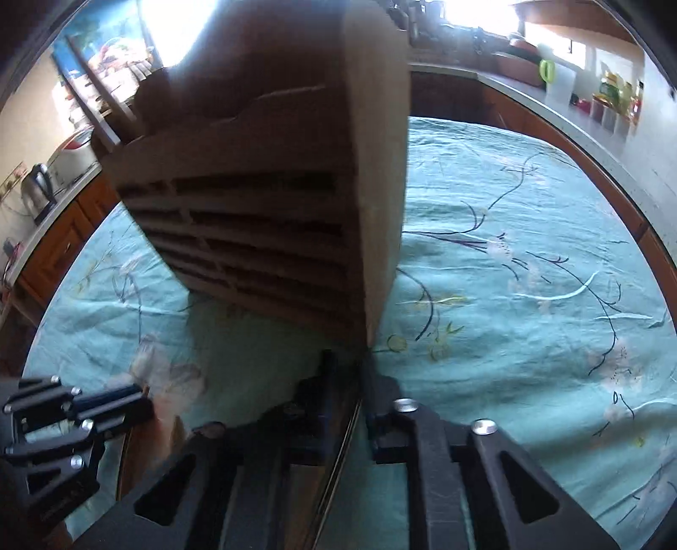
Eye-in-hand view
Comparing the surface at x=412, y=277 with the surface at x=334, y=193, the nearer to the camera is the surface at x=334, y=193.
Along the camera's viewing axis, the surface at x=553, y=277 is 139 mm out.
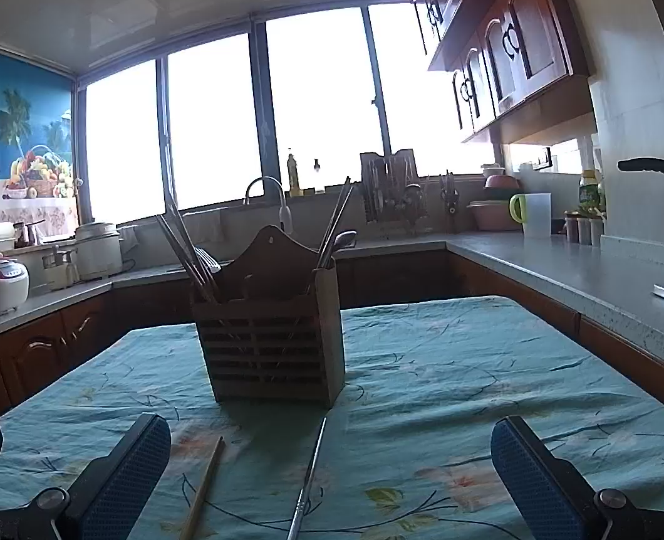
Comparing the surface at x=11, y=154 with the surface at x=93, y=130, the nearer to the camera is the surface at x=11, y=154.
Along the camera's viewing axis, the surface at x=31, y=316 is 1023 mm out.
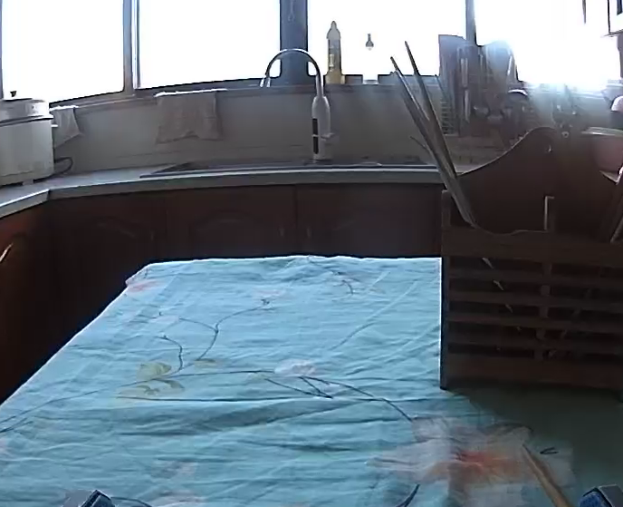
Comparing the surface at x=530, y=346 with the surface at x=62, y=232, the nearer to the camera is the surface at x=530, y=346.
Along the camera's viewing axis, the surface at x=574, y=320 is 348 mm out.
